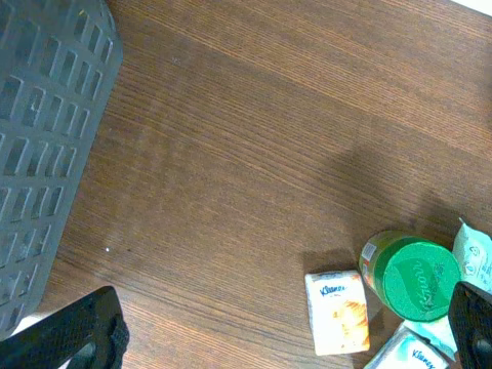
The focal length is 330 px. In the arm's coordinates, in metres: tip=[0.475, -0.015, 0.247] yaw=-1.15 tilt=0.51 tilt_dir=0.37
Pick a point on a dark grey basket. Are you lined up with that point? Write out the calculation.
Dark grey basket: at (42, 50)
Spot straight below the gripper: (280, 231)
Error right in the image ≈ -0.165 m
Error up in the image ≈ 0.132 m
Image right, in the arm's axes = (cos(yaw), sin(yaw)) = (cos(-1.15), sin(-1.15)) = (0.408, -0.913)
Image up, in the arm's axes = (-sin(yaw), cos(yaw)) = (0.913, 0.408)
Move = error right × image right + error up × image up = -0.165 × (0.408, -0.913) + 0.132 × (0.913, 0.408) = (0.053, 0.205) m
Target = tip + move = (0.475, -0.015) + (0.053, 0.205) = (0.528, 0.190) m
Distance to move = √(0.053² + 0.205²) = 0.212 m
Lined up (within 0.02 m)? 0.212 ≥ 0.02, so no
